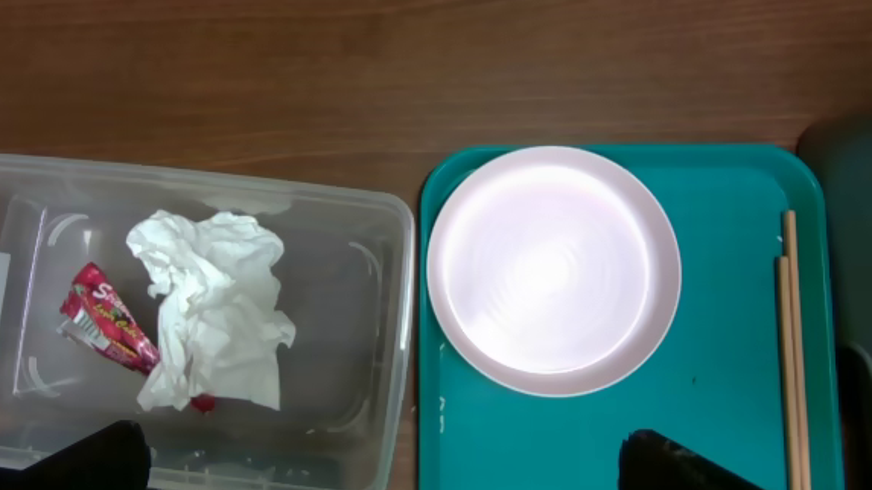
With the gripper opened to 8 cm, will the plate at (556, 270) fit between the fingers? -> no
